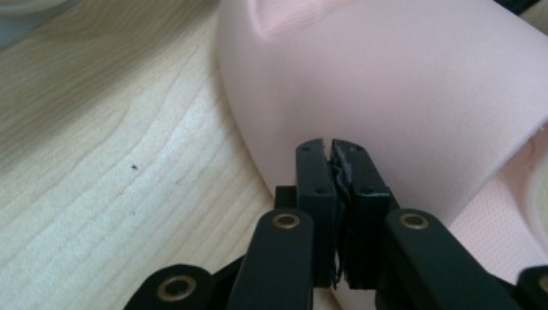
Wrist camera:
(1) Depth estimate for the surface at (224,256), please.
Solution: 0.128 m
(2) I want the one farther from the camera, the surface at (375,137) or the surface at (128,232).
Solution: the surface at (128,232)
(3) Determine whether the surface at (386,136) or the surface at (114,187) is closer to the camera.
Solution: the surface at (386,136)
(4) depth from camera for the surface at (351,204)
Solution: 0.076 m
(5) Say the depth of the surface at (117,164).
Solution: 0.129 m
(6) Quick check: how far is the surface at (114,187) from the surface at (224,256)?
Solution: 0.048 m
